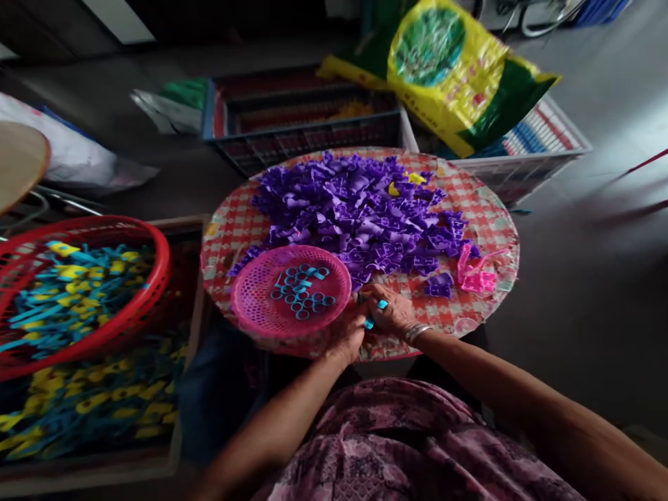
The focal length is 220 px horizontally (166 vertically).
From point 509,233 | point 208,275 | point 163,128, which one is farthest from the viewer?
point 163,128

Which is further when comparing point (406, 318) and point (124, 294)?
point (124, 294)

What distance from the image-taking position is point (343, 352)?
35.0 cm

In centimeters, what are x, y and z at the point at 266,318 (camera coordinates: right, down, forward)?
(-13.3, 18.3, 47.7)

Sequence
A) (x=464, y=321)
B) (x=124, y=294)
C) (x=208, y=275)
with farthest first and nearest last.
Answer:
(x=124, y=294) → (x=208, y=275) → (x=464, y=321)

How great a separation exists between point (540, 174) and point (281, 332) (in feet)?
3.878

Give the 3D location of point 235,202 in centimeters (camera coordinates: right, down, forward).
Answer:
(-26.6, -17.3, 66.8)

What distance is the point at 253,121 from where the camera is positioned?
1422 millimetres

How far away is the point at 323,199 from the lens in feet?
1.791

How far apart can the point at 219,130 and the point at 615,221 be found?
2.158 meters

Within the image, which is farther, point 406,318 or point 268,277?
point 268,277

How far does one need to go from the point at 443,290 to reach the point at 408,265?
0.099 meters

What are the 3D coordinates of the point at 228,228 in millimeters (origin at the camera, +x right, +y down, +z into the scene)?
(-271, -77, 637)

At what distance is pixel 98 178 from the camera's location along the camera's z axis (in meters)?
1.275

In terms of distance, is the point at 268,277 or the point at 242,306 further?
the point at 268,277

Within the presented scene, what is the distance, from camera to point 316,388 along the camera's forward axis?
0.317 meters

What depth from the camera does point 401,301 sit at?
0.401m

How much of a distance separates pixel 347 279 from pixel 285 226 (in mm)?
259

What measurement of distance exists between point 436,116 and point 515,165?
42.6 cm

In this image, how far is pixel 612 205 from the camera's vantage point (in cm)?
104.0

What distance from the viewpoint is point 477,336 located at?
0.506 meters

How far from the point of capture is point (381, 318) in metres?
0.387

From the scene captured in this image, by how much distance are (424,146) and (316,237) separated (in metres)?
1.045
